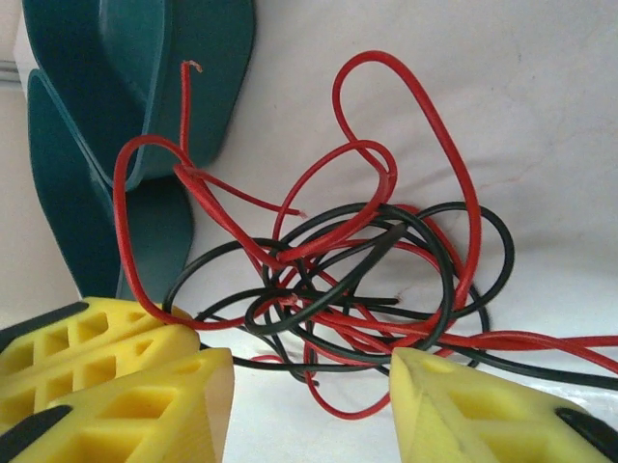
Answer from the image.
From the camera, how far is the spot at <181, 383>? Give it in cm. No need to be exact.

7

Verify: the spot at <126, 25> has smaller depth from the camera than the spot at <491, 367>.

no

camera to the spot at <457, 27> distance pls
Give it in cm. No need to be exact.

15

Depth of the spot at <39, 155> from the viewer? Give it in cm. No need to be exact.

42

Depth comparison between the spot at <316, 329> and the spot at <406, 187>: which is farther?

spot at <316, 329>

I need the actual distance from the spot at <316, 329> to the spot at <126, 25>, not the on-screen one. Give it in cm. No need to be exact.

31

